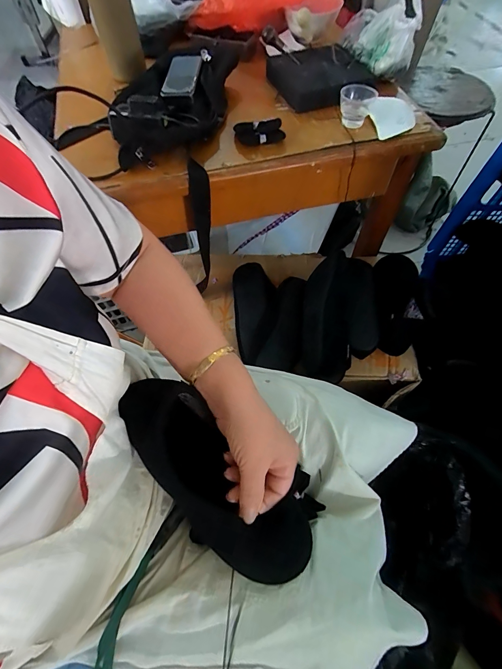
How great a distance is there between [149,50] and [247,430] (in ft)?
2.44

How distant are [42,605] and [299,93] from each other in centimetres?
69.9

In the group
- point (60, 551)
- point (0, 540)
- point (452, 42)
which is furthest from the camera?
point (452, 42)

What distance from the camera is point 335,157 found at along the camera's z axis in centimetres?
50.8

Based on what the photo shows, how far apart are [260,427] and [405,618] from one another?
0.28 meters

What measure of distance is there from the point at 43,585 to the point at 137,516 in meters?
0.13

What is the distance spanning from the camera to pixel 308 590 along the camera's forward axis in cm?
33.2

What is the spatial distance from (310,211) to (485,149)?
106.8 centimetres

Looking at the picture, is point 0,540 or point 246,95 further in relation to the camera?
point 246,95

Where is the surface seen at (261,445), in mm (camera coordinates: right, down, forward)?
(10, 106, 307)

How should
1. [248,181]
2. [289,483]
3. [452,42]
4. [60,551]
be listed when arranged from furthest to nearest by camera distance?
[452,42] → [248,181] → [289,483] → [60,551]

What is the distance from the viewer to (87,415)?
22.8 centimetres

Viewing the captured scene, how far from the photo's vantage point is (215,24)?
0.65 metres

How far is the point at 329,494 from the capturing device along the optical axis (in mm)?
415

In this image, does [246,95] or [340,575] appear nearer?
[340,575]

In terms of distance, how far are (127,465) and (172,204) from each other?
391 mm

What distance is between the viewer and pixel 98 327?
23.3cm

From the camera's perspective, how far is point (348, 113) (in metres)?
0.52

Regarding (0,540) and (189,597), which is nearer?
(0,540)

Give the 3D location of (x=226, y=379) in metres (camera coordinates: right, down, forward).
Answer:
(-0.024, 0.044, 0.320)

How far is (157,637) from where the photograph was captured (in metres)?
0.33

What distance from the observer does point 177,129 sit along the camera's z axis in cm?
48.0

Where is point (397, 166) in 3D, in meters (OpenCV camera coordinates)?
(0.252, -0.289, 0.555)
